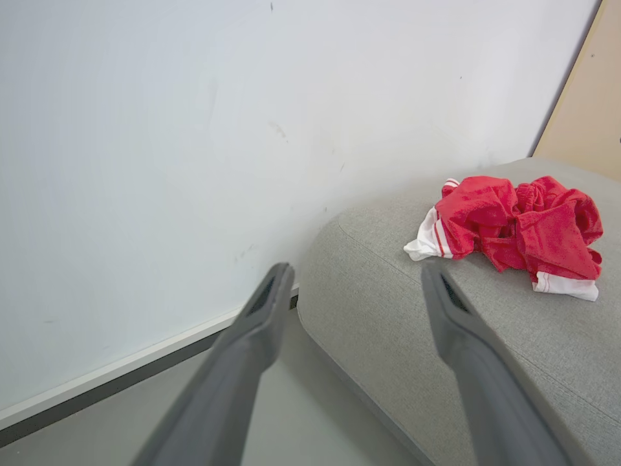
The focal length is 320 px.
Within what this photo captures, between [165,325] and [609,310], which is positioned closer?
[609,310]

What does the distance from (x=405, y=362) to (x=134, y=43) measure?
0.508m

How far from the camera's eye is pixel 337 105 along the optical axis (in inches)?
23.21

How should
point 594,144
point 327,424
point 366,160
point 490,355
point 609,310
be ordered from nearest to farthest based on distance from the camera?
1. point 490,355
2. point 609,310
3. point 327,424
4. point 366,160
5. point 594,144

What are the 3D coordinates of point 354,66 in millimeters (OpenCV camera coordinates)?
(81, -301, 574)

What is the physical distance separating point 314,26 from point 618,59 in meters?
1.402

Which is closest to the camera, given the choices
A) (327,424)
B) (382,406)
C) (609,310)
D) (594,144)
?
(609,310)

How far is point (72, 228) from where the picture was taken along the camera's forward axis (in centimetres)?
42.6

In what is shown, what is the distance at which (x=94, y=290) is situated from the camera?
48.2 centimetres

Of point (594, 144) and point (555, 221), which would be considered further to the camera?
point (594, 144)

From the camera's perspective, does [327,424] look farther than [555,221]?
Yes

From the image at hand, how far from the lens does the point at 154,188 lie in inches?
18.32

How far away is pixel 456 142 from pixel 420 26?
16.05 inches

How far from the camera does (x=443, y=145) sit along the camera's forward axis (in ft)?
2.928

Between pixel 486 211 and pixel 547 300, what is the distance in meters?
0.135

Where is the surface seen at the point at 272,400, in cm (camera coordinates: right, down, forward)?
(-7.3, 31.7, 59.3)

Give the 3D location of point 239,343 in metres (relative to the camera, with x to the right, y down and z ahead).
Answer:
(-0.017, 0.027, 0.077)

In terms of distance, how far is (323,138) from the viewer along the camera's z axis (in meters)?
0.608

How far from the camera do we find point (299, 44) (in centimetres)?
49.3

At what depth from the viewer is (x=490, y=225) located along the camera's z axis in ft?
1.277

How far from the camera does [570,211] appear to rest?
343 millimetres

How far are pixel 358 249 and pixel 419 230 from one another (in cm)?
9.7

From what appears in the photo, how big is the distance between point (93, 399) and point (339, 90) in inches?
27.15
